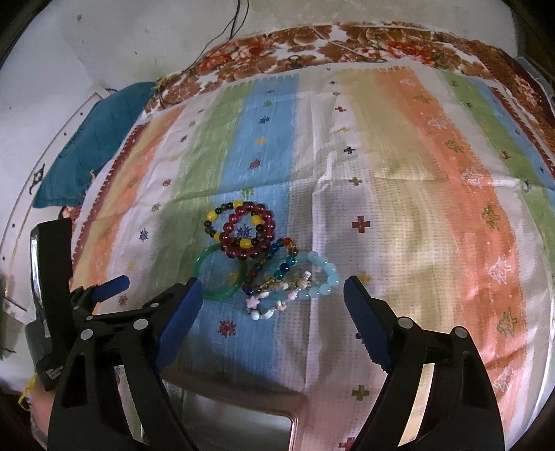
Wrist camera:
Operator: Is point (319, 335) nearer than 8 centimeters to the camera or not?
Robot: No
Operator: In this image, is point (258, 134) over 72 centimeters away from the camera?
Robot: No
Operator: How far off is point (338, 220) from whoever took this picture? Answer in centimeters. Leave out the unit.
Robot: 23.0
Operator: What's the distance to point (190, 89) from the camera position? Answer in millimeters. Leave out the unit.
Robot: 594
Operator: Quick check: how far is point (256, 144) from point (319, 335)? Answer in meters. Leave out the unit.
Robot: 0.299
